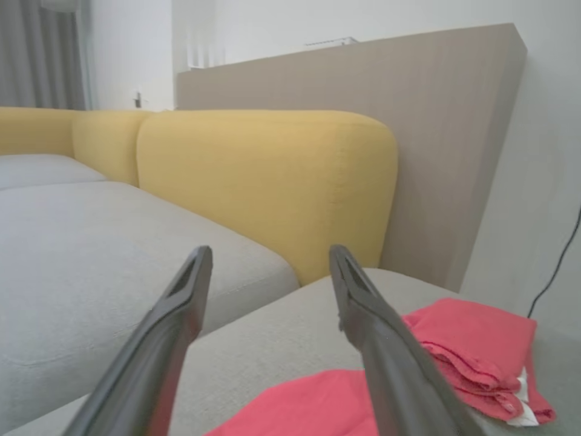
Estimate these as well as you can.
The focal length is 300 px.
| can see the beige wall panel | Yes. |
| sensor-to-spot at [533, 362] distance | 37 cm. |
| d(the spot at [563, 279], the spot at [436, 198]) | 46 cm. |
